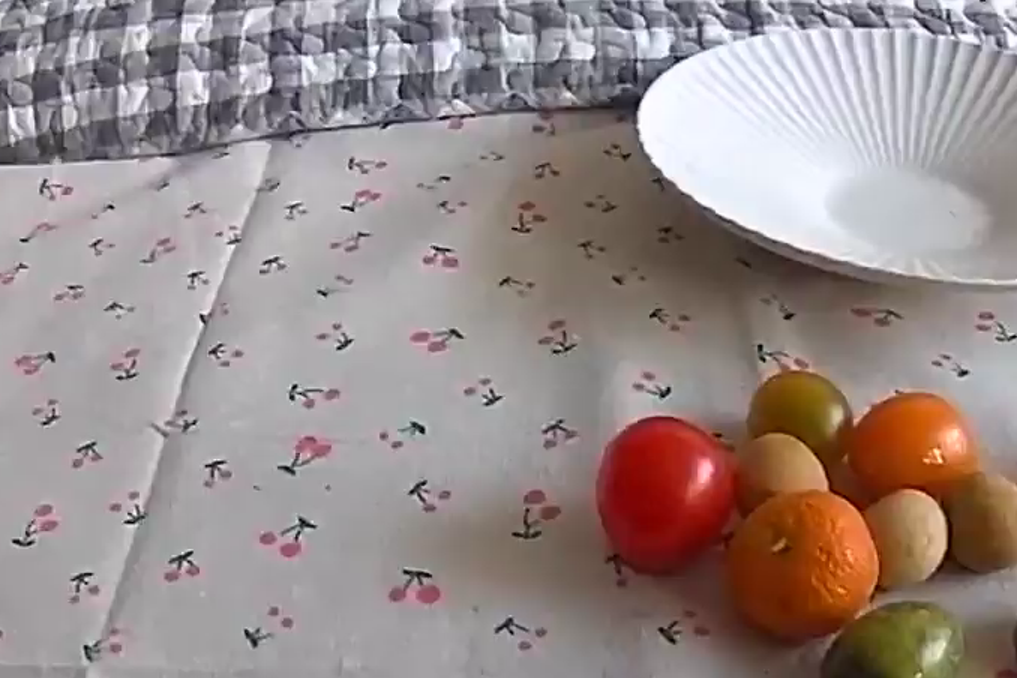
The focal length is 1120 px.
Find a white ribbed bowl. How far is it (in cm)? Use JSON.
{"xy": [914, 158], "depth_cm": 45.9}
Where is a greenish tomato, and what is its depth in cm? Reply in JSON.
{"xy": [801, 413], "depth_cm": 31.4}
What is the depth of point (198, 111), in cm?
47.9
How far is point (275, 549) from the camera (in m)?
0.302
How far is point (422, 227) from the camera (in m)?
0.425
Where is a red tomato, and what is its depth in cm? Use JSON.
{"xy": [663, 492], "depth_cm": 28.0}
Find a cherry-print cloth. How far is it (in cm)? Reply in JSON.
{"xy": [93, 485], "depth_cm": 32.0}
